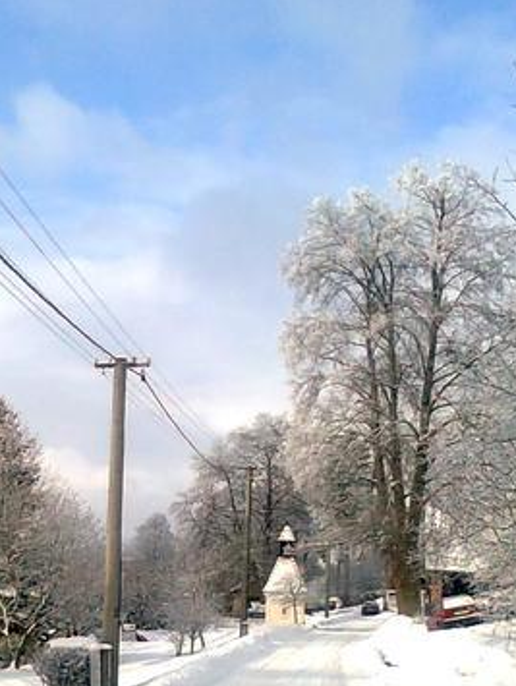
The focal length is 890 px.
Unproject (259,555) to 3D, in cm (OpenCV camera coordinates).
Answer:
(17, 1445, 5978)

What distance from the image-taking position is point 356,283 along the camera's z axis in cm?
2743

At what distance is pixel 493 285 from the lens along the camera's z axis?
24.3m

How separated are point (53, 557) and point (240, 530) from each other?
3042 centimetres

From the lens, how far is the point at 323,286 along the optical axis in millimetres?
27704

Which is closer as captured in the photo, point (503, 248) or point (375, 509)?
point (503, 248)

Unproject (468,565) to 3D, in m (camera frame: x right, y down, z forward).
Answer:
(2.72, 2.90, 11.71)

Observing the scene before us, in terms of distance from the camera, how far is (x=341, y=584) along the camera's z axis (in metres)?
79.0

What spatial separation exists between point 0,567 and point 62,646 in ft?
48.0

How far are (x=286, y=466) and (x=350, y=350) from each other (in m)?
4.23

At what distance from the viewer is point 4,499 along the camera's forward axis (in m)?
29.5

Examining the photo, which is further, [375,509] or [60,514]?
[60,514]

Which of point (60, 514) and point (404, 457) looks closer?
point (404, 457)

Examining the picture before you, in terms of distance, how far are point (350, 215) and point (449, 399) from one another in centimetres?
652

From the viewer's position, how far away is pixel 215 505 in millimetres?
61117

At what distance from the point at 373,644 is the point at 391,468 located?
5383 millimetres

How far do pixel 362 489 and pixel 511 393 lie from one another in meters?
22.9

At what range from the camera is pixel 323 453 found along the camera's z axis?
26.6m

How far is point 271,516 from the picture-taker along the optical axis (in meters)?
61.6

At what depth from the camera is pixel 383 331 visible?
86.7 feet

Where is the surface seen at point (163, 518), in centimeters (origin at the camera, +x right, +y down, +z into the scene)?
(-821, 1536, 7643)

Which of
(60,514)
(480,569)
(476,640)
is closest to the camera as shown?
(480,569)

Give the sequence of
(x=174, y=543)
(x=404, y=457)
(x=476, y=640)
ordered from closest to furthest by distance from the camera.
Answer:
(x=476, y=640) < (x=404, y=457) < (x=174, y=543)
